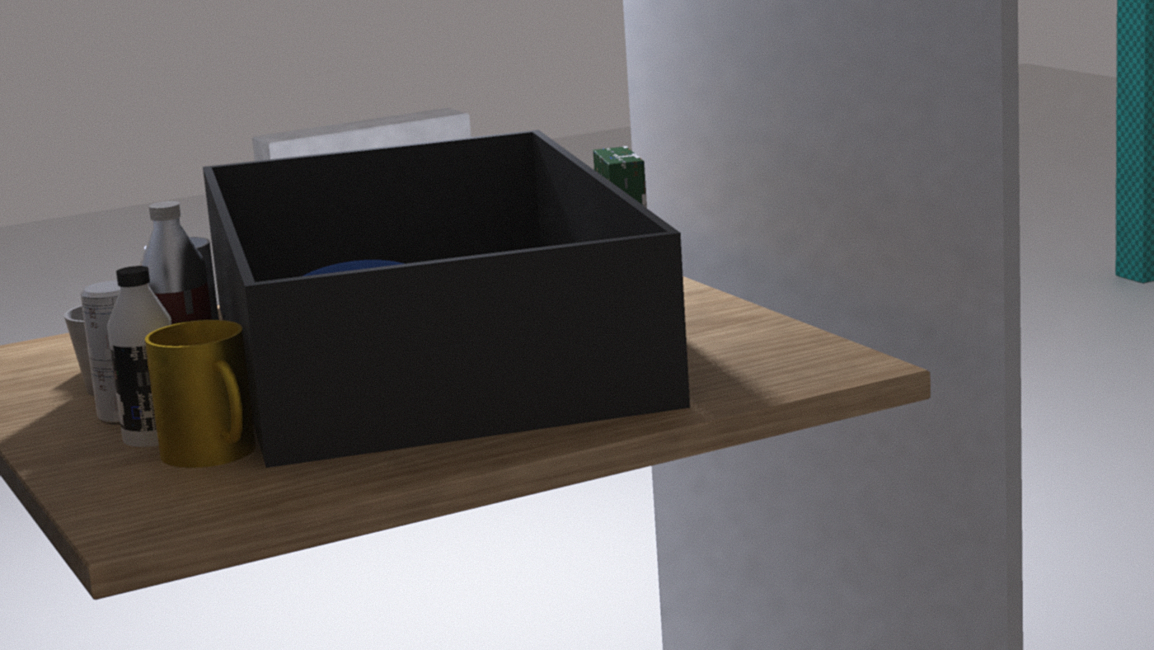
z offset the spot at pixel (579,148) from the mug at (200,393): 17.0 feet.
z offset the spot at pixel (650,54) from the spot at pixel (368,463): 2.3 feet.
depth of the bottle at (131,353): 6.2 feet.
camera range to the spot at pixel (206,428): 6.0 feet.
straight-line distance the mug at (200,393) to the bottle at (131,353): 0.3 feet.
camera depth of the spot at pixel (833,227): 7.3 feet.
depth of the spot at pixel (294,528): 5.6 feet.
